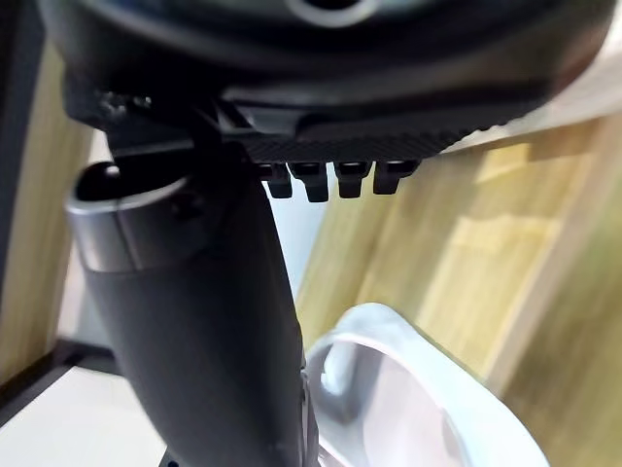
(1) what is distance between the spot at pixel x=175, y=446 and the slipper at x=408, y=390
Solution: Around 13.8 cm, point to point.
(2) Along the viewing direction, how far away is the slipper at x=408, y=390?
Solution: 17.2 cm or so.
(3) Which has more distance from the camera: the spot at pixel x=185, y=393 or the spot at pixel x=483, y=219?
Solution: My answer is the spot at pixel x=483, y=219.
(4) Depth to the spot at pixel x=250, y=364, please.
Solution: Estimated at 6.5 cm.
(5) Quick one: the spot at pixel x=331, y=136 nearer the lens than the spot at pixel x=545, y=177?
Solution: yes
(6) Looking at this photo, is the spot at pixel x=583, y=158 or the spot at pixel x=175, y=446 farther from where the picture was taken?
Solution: Probably the spot at pixel x=583, y=158.
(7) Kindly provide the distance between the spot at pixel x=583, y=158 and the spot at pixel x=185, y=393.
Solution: About 17.1 cm.
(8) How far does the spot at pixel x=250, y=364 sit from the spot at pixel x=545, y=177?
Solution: Straight line: 15.8 cm.
